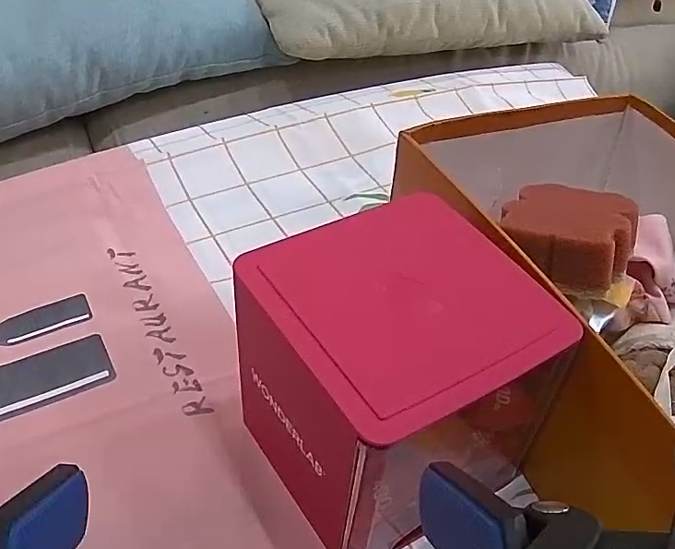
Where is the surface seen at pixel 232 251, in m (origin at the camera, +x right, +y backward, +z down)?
(-0.074, -0.482, -0.016)

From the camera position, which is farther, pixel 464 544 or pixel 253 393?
pixel 253 393

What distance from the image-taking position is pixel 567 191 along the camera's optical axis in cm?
39.3

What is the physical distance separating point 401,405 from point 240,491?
0.444 ft

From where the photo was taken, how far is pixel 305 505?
323 millimetres

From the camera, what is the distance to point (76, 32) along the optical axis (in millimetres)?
565

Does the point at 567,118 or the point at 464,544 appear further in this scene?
the point at 567,118

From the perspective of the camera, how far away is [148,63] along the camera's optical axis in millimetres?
599

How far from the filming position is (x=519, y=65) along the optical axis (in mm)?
797

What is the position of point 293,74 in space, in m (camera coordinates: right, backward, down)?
(-0.042, -0.683, -0.205)

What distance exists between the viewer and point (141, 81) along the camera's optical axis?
60.9cm

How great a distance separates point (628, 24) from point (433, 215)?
0.79 meters

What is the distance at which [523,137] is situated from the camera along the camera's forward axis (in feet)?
1.46

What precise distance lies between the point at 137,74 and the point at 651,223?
45.5 centimetres

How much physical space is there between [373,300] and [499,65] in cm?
59.1

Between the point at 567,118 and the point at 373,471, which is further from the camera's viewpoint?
the point at 567,118

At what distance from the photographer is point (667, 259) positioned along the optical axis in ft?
1.30

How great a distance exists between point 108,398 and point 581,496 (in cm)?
26.7

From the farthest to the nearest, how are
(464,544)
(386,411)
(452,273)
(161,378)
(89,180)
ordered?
(89,180) → (161,378) → (452,273) → (386,411) → (464,544)

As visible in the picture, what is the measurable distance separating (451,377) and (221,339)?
198 millimetres

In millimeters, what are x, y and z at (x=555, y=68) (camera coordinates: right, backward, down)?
(265, -773, -246)

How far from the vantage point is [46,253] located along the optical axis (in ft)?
1.53

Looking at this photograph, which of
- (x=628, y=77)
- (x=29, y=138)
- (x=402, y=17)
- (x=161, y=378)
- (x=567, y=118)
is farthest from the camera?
(x=628, y=77)
